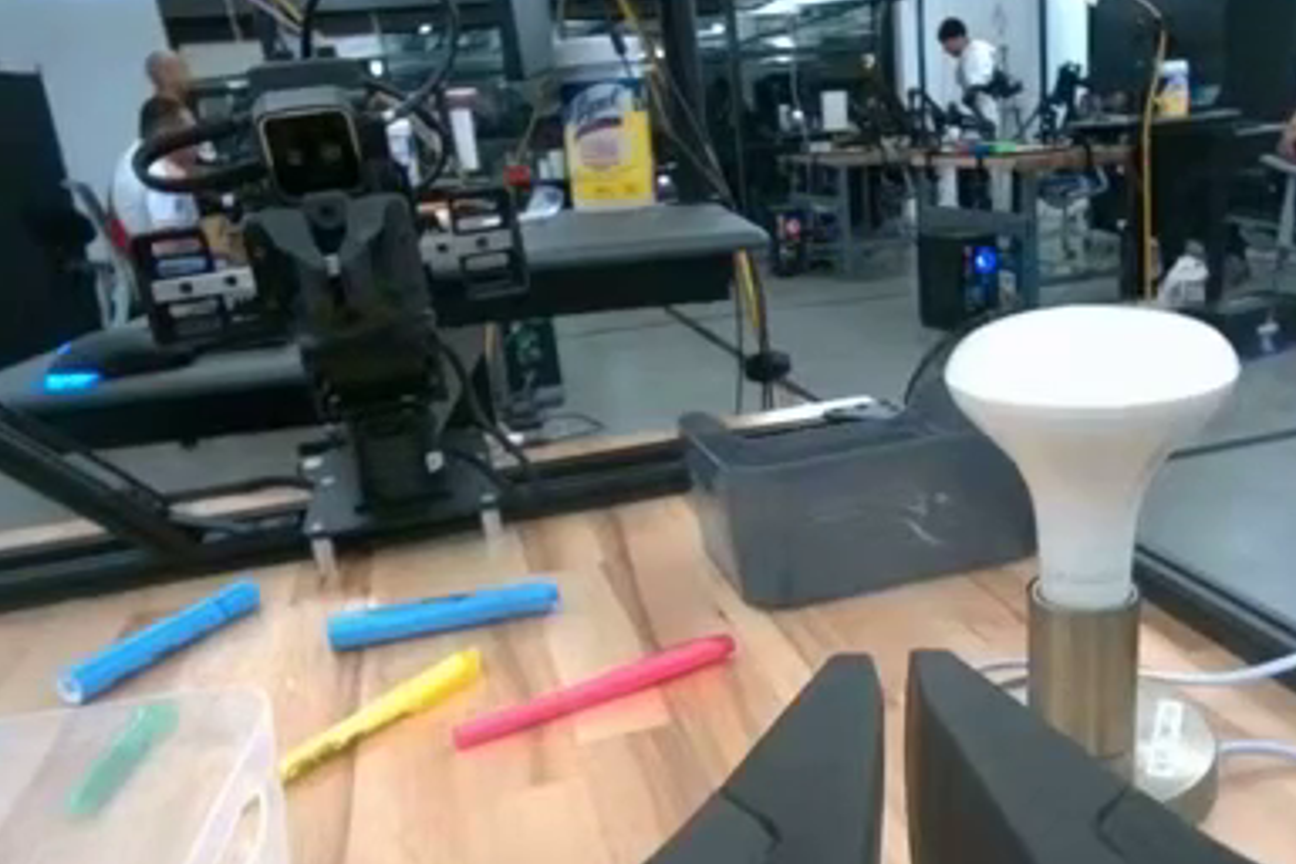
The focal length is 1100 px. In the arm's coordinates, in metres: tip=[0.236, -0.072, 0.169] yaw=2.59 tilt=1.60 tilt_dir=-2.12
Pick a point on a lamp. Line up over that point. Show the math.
Lamp: at (1088, 383)
Going straight down, the gripper lands: below the image
Gap right in the image ≈ 0.079 m
Gap up in the image ≈ 0.233 m
Image right, in the arm's axes = (cos(yaw), sin(yaw)) = (cos(2.59), sin(2.59)) = (-0.852, 0.524)
Image up, in the arm's axes = (-sin(yaw), cos(yaw)) = (-0.524, -0.852)
Move = gap right × image right + gap up × image up = 0.079 × (-0.852, 0.524) + 0.233 × (-0.524, -0.852) = (-0.189, -0.157) m
Target = tip + move = (0.236, -0.072) + (-0.189, -0.157) = (0.047, -0.229) m
Distance to move = √((-0.189)² + (-0.157)²) = 0.246 m
Lined up already (within 0.02 m)? 0.246 ≥ 0.02, so no
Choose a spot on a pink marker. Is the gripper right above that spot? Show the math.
Pink marker: at (669, 666)
Going straight down, the gripper lands: below the image
Gap right in the image ≈ -0.082 m
Gap up in the image ≈ 0.368 m
Image right, in the arm's axes = (cos(yaw), sin(yaw)) = (cos(2.59), sin(2.59)) = (-0.852, 0.524)
Image up, in the arm's axes = (-sin(yaw), cos(yaw)) = (-0.524, -0.852)
Move = gap right × image right + gap up × image up = -0.082 × (-0.852, 0.524) + 0.368 × (-0.524, -0.852) = (-0.123, -0.357) m
Target = tip + move = (0.236, -0.072) + (-0.123, -0.357) = (0.113, -0.429) m
Distance to move = √((-0.123)² + (-0.357)²) = 0.378 m
Lined up (within 0.02 m)? 0.378 ≥ 0.02, so no
